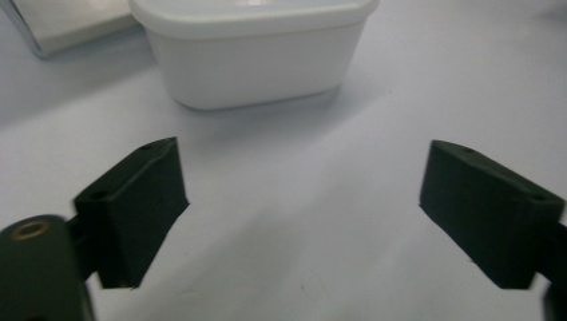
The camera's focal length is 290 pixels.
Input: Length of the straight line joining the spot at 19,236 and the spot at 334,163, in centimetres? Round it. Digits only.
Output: 13
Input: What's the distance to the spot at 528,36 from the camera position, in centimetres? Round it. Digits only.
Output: 25
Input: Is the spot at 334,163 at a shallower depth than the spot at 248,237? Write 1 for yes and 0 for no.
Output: 0
